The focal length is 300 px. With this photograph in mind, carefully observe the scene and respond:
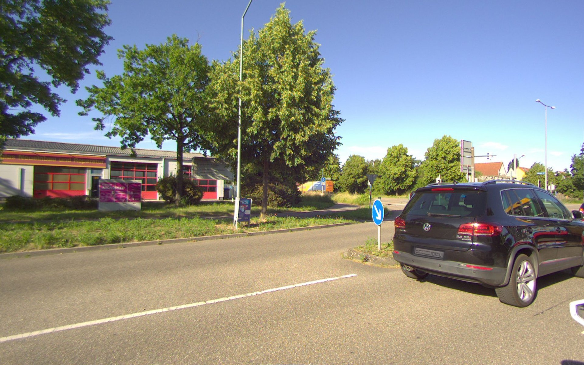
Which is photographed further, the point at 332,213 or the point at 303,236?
the point at 332,213

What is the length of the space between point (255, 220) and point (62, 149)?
877 inches

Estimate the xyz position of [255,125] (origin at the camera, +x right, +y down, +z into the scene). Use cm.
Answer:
(-162, -236, 1239)

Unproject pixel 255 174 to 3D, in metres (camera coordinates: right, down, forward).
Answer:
(-3.02, -0.76, 23.03)

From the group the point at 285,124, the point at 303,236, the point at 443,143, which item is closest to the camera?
the point at 303,236

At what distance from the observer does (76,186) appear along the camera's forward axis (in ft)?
84.8

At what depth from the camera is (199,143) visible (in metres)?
19.8

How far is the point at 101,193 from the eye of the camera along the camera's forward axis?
1584cm

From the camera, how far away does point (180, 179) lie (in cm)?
1944

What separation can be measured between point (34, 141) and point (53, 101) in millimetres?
23139

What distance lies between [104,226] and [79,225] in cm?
88

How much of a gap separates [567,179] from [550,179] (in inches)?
360

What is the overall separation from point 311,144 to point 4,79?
396 inches

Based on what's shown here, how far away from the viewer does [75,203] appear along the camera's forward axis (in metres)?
16.9

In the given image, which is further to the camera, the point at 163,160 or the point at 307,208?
the point at 163,160

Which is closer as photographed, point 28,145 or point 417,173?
point 28,145

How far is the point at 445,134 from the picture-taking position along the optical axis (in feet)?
201

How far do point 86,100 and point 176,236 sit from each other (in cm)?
1220

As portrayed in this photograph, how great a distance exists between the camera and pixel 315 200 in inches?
1171

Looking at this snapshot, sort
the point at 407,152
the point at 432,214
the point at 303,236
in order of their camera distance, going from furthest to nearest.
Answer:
the point at 407,152 > the point at 303,236 > the point at 432,214

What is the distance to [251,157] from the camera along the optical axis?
13380 mm

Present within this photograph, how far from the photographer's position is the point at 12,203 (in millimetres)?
15520

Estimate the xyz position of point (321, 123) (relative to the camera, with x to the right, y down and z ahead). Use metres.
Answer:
(1.14, -2.45, 12.51)
